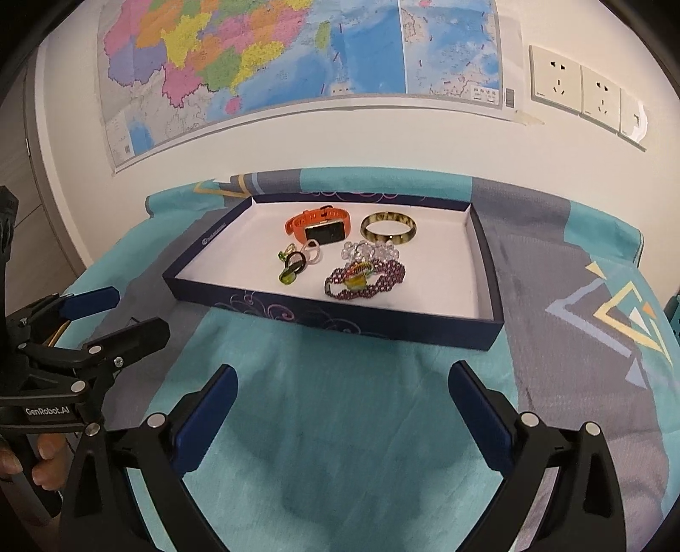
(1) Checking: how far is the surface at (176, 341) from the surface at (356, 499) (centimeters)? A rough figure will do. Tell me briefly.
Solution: Just about 19 cm.
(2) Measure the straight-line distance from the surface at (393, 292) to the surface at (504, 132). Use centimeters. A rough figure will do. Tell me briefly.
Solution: About 29 cm.
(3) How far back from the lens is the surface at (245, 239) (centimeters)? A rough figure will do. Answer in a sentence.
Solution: The depth is 30 cm.
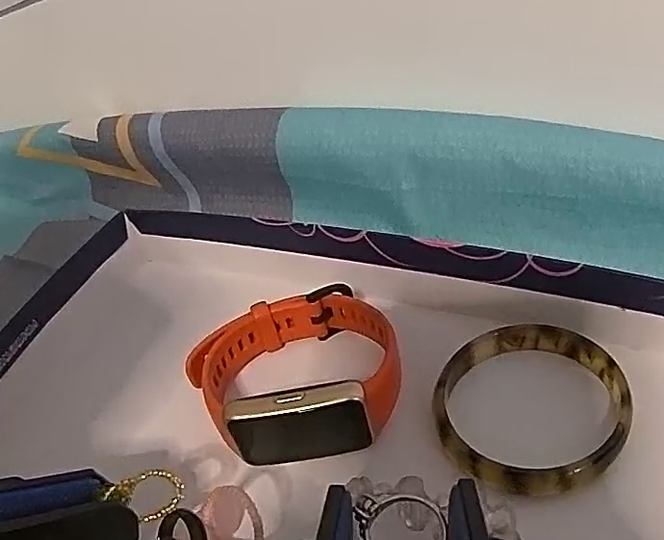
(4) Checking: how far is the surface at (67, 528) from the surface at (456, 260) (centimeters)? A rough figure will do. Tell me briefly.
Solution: Just about 15 cm.
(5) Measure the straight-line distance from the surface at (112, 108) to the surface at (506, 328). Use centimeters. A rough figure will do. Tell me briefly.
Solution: About 29 cm.
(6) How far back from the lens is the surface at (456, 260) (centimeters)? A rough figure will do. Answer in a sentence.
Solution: The depth is 20 cm.
